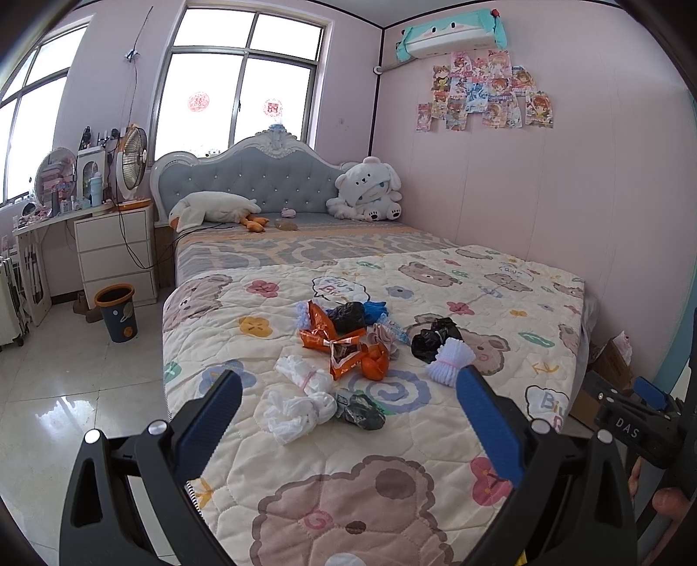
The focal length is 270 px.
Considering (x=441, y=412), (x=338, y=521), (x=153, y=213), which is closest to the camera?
(x=338, y=521)

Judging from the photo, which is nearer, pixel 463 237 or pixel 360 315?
pixel 360 315

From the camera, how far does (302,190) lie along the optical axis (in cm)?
219.0

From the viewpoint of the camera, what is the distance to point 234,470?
217 millimetres

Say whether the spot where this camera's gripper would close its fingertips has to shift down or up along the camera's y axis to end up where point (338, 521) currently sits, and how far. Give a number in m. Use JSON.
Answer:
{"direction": "down", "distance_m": 0.171}

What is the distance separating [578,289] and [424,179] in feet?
5.055

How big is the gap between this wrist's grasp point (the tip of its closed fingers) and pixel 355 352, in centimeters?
29.3

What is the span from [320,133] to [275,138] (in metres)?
0.497

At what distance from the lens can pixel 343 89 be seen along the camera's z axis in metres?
2.087

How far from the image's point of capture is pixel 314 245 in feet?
4.168

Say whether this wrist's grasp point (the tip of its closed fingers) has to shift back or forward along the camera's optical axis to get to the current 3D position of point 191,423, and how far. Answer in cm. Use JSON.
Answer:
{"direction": "back", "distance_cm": 6.1}

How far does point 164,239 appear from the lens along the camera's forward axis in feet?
5.340

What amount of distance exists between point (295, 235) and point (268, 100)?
62.77 inches

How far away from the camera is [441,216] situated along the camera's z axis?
6.672 ft

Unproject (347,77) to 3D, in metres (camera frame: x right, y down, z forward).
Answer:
(-0.009, -2.214, 2.036)

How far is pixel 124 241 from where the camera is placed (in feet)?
4.143

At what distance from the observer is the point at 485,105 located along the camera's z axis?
4.663ft

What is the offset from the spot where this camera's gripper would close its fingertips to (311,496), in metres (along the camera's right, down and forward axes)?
(-0.036, 0.157, 0.071)

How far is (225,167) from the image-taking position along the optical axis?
68.91 inches

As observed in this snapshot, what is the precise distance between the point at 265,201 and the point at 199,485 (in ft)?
7.026

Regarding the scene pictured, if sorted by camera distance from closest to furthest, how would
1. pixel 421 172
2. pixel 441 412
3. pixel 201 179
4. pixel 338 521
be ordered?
pixel 338 521, pixel 441 412, pixel 201 179, pixel 421 172

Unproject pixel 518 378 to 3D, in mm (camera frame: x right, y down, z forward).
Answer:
(320, 155, 416)

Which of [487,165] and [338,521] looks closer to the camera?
[338,521]

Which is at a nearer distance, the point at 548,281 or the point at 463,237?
the point at 548,281

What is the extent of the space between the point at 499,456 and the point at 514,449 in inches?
0.40

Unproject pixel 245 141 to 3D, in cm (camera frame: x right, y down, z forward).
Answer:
(-83.7, -125.5, 179.4)

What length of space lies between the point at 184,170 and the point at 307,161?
3.478 feet
